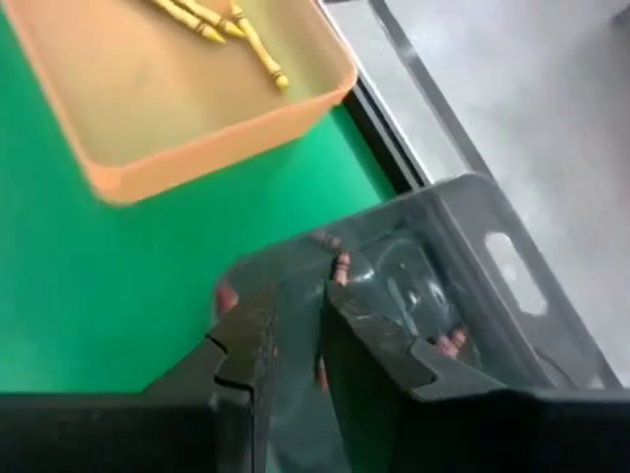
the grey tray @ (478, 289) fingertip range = 9.5 in
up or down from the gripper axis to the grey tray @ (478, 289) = down
